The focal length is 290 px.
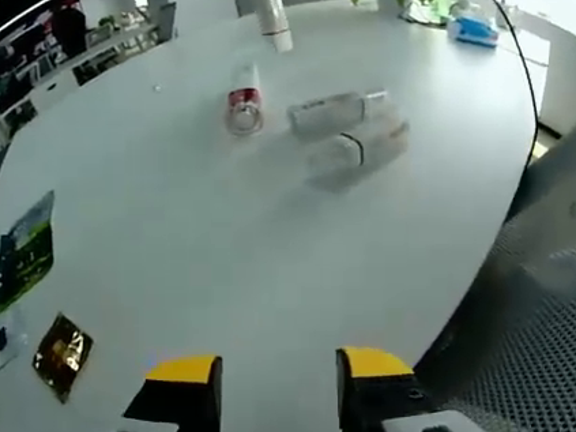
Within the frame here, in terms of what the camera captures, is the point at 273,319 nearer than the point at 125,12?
Yes

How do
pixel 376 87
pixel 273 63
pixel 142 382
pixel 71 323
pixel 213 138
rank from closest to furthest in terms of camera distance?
1. pixel 142 382
2. pixel 71 323
3. pixel 213 138
4. pixel 376 87
5. pixel 273 63

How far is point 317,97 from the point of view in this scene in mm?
360

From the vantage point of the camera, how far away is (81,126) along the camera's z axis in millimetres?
456

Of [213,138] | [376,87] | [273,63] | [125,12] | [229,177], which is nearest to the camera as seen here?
[229,177]

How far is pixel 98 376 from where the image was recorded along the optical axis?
146 millimetres

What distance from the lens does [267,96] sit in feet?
1.245

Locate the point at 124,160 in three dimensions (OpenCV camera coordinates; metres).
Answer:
(-0.207, -0.072, 0.321)

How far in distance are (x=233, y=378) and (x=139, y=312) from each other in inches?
3.37

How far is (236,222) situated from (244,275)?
5.0 centimetres

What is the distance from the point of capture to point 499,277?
168mm

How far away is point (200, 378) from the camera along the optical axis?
8.4cm

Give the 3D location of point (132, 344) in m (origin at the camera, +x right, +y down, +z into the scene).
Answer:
(-0.106, 0.088, 0.164)

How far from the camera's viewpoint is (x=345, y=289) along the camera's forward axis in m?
0.178

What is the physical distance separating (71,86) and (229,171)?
2.261 m

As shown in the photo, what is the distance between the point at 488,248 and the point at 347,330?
0.125m

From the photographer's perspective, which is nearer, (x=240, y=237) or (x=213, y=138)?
(x=240, y=237)

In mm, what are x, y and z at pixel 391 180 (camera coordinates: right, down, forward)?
(90, -31, 239)

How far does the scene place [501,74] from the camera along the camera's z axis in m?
0.414

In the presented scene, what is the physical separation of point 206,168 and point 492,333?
0.284 metres

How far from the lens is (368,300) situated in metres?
0.171

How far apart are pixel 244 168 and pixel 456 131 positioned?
0.793 feet

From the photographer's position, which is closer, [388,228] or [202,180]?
[388,228]
